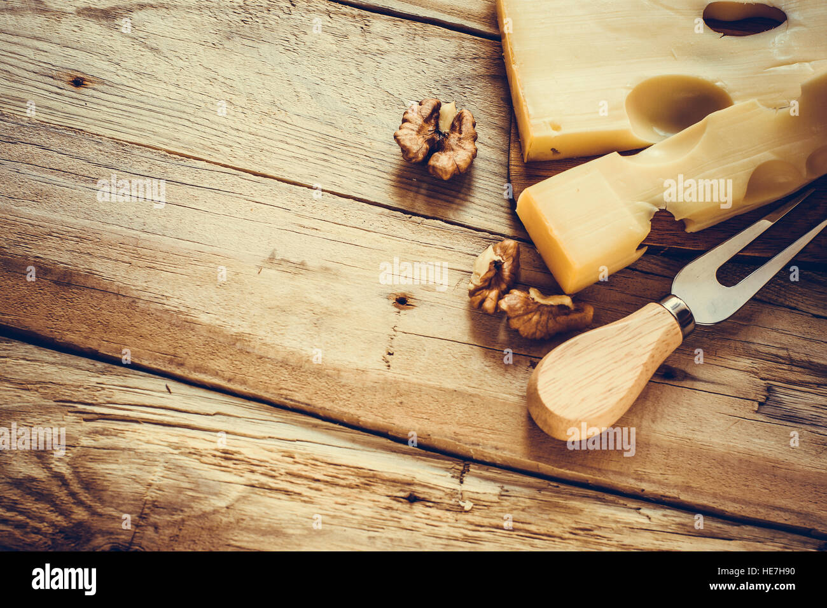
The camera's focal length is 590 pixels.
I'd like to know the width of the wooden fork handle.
About 30 mm across.
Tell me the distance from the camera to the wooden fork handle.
The camera is 195 mm from the wooden fork handle.
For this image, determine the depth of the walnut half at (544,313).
About 208 mm from the camera.
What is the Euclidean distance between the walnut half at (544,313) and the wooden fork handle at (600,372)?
Close to 28 mm.
